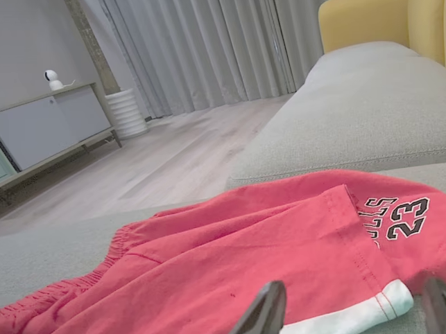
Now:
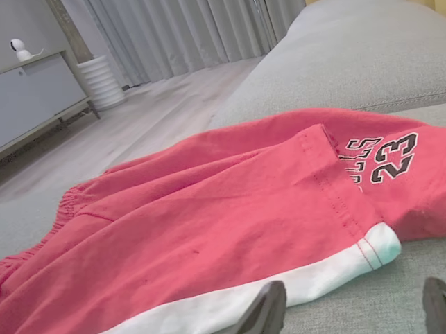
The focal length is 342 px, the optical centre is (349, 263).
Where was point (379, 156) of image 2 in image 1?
[395, 216]
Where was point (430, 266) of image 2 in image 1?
hidden
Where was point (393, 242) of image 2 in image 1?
[407, 297]
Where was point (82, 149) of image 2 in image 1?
[102, 175]
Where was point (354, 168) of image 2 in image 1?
[372, 224]
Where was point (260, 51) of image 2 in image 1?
[278, 92]
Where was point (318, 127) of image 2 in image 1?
[342, 188]
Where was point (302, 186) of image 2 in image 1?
[327, 240]
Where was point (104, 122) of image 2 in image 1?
[125, 151]
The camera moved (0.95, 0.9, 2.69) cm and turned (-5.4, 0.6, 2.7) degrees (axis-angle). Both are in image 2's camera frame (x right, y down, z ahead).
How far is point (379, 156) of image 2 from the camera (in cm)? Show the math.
Same point in image 1: (395, 216)
Lens distortion: small
With the camera's turn undone = (395, 216) rotated by (5.4, -0.6, -2.7) degrees = (389, 181)
Disparity in y = 181 - 156 = 25 px
Pixels from centre = 181 - 263 = -82 px
Depth = (focal length * move down - pixels from centre * move ahead) / disparity = (342 * 0.9 - (-82) * 2.69) / 25 = (307.8 - (-220.58)) / 25 = 528.38 / 25 = 21.1 cm
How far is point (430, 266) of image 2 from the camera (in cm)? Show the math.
Same point in image 1: hidden, so can't triangulate
Depth ~ 16.6 cm
